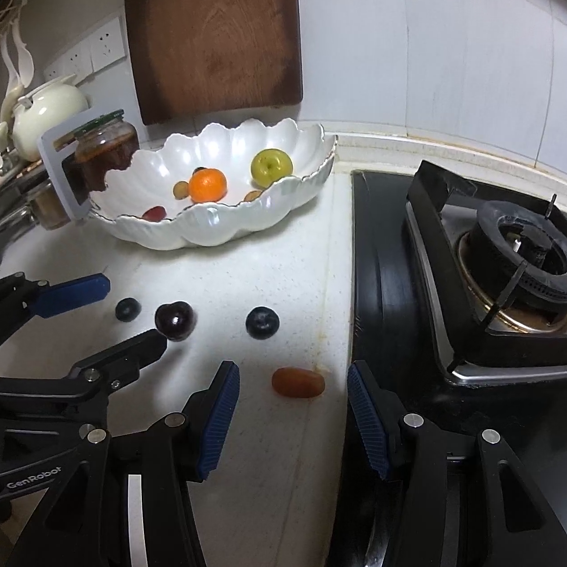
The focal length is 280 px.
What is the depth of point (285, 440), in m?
0.136
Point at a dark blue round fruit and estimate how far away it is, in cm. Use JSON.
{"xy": [262, 323], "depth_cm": 17.8}
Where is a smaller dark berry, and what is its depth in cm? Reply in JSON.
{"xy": [127, 308], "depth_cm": 19.6}
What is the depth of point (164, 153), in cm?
33.7
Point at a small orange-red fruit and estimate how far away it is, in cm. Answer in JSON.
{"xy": [298, 382], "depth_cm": 14.8}
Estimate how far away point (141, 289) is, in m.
0.226
